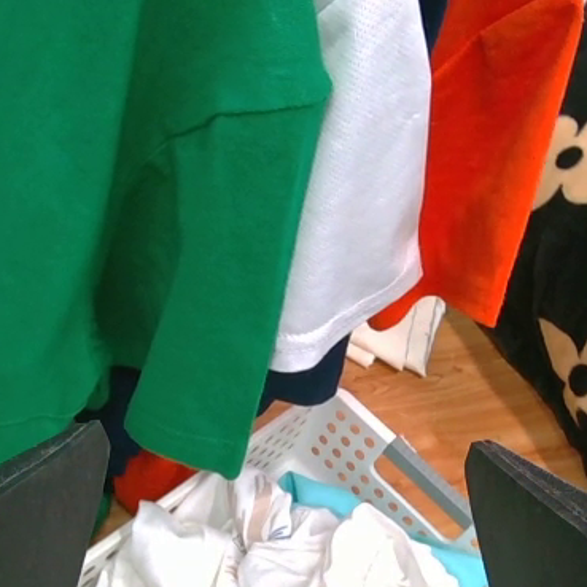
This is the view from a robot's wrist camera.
Question: How far sideways must you move the gripper to be aligned with the white cloth at pixel <358, 245>?
Answer: right 2.5cm

Question: Distance from the end of the fingers to the t-shirt at pixel <35, 186>, please.
Answer: 14.1cm

Question: Quick one: depth of the white cloth at pixel <358, 245>?
Answer: 23.5cm

Question: In 3D, how far are the fingertips from the orange shirt at pixel <503, 59>?
Answer: 18.8cm

